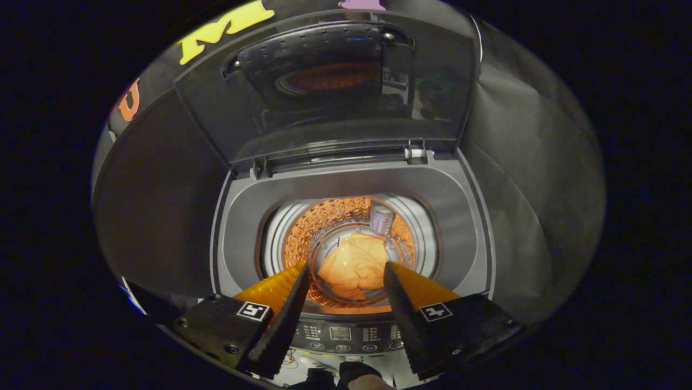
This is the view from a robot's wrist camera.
Based on this photo, what's the distance between point (271, 286) and point (242, 297)?
A. 25 mm
B. 12 mm
C. 6 mm
A

What's the range from the camera to point (242, 297)?
A. 161 mm
B. 76 mm
C. 713 mm
D. 339 mm
B

Which one is deeper in the image, point (292, 272) or point (413, 300)?
A. point (292, 272)
B. point (413, 300)
A

Determine whether point (398, 272) or point (271, 286) is closer to the camera.
A. point (398, 272)
B. point (271, 286)
B

